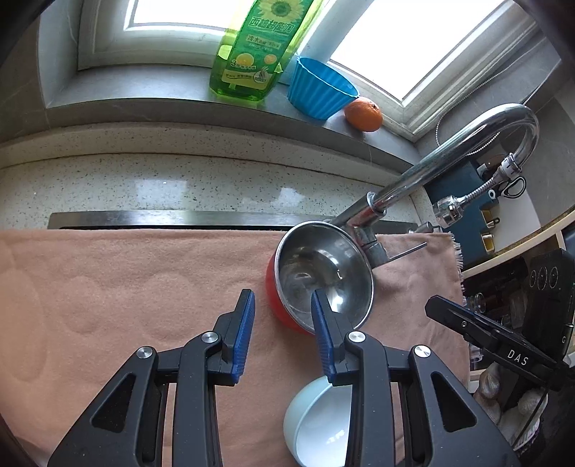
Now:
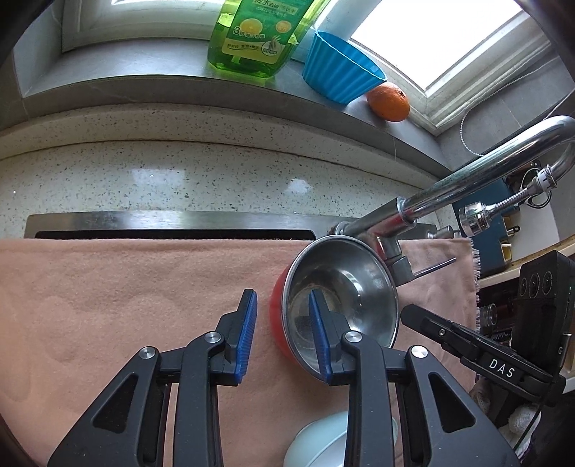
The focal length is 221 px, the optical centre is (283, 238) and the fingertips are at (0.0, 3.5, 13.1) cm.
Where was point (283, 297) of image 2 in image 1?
[275, 273]
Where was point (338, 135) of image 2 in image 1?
[320, 146]
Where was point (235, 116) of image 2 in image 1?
[232, 133]
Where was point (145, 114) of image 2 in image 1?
[159, 131]
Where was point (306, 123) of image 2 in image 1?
[291, 137]
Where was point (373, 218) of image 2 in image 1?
[350, 212]
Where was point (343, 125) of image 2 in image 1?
[324, 138]
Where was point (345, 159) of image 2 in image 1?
[327, 167]
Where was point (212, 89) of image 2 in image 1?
[214, 112]
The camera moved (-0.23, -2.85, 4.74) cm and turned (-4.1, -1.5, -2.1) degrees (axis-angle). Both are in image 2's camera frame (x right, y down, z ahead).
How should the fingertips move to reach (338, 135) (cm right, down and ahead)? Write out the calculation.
Match in image 1: (320, 146)
Lens distortion: too large to triangulate
Depth ≈ 28.1 cm
Right of the camera ≈ 7.8 cm
Down from the camera ≈ -14.6 cm
From the fingertips = (right, down, depth) − fingertips = (7.8, -14.6, 28.1) − (0.0, 3.5, 13.1) = (7.8, -18.1, 15.0) cm
Between the fingers? no
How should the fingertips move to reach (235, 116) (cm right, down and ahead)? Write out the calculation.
Match in image 1: (232, 133)
Lens distortion: too large to triangulate
Depth ≈ 21.5 cm
Right of the camera ≈ -5.4 cm
Down from the camera ≈ -13.6 cm
From the fingertips = (right, down, depth) − fingertips = (-5.4, -13.6, 21.5) − (0.0, 3.5, 13.1) = (-5.4, -17.1, 8.4) cm
Between the fingers? no
